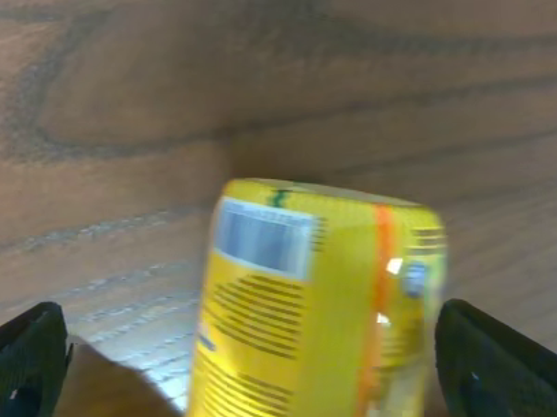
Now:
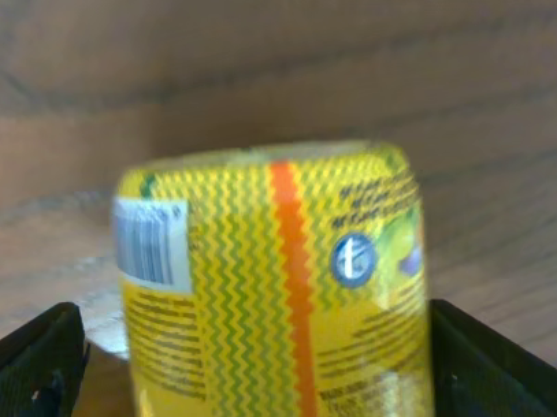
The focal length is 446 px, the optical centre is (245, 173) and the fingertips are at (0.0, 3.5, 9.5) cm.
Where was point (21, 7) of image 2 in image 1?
[53, 74]
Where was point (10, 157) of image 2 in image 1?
[36, 195]
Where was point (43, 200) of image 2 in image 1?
[62, 231]
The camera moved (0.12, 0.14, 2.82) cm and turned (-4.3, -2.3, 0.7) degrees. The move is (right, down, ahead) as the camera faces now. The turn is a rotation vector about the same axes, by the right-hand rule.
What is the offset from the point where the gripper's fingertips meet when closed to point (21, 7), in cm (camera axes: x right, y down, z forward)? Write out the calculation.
Same point in image 1: (53, 74)
Lens distortion: small
Without the rotation = (53, 74) rotated by (4.3, 2.3, -0.7) degrees = (69, 42)
Shift in x = 69 - 21 = 48 px
Pixels from centre = 69 - 245 = -176 px
Depth = (focal length * move right - pixels from centre * move ahead) / shift = (446 * 0.12 - (-176) * 2.82) / 48 = (53.52 - (-496.32)) / 48 = 549.84 / 48 = 11.5 cm
Right of the camera = (x - centre x) * depth / focal length = (21 - 245) * 11.5 / 446 = -5.8 cm
Down from the camera = (y - centre y) * depth / focal length = (7 - 173) * 11.5 / 446 = -4.3 cm
From the fingertips = (right, down, depth) - fingertips = (-5.8, -4.3, 11.5) - (0.0, 3.5, 9.5) = (-5.8, -7.8, 2.0) cm
Between the fingers? no
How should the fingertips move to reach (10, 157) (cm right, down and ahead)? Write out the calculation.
Same point in image 1: (36, 195)
Lens distortion: small
Without the rotation = (36, 195) rotated by (4.3, 2.3, -0.7) degrees = (58, 164)
Shift in x = 58 - 10 = 48 px
Pixels from centre = 58 - 245 = -187 px
Depth = (focal length * move right - pixels from centre * move ahead) / shift = (446 * 0.12 - (-187) * 2.82) / 48 = (53.52 - (-527.34)) / 48 = 580.86 / 48 = 12.1 cm
Right of the camera = (x - centre x) * depth / focal length = (10 - 245) * 12.1 / 446 = -6.4 cm
Down from the camera = (y - centre y) * depth / focal length = (157 - 173) * 12.1 / 446 = -0.4 cm
From the fingertips = (right, down, depth) - fingertips = (-6.4, -0.4, 12.1) - (0.0, 3.5, 9.5) = (-6.4, -3.9, 2.6) cm
Between the fingers? no
